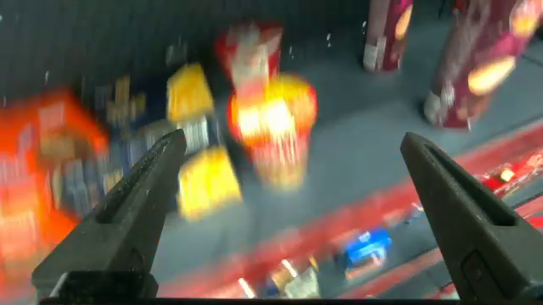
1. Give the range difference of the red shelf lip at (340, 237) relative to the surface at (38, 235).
In this image, the red shelf lip at (340, 237) is behind the surface at (38, 235) by roughly 3in.
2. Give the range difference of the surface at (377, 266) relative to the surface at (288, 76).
In this image, the surface at (377, 266) is behind the surface at (288, 76) by roughly 6in.
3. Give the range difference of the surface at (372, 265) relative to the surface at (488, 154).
In this image, the surface at (372, 265) is behind the surface at (488, 154) by roughly 11in.
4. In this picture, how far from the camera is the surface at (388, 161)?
The depth of the surface at (388, 161) is 14in.
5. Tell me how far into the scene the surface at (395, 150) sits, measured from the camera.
Measured from the camera, the surface at (395, 150) is 14in away.
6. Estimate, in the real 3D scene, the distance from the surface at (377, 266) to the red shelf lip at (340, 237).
The direct distance between the surface at (377, 266) and the red shelf lip at (340, 237) works out to 16in.
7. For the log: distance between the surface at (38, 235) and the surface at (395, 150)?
Straight-line distance, the surface at (38, 235) to the surface at (395, 150): 16in.
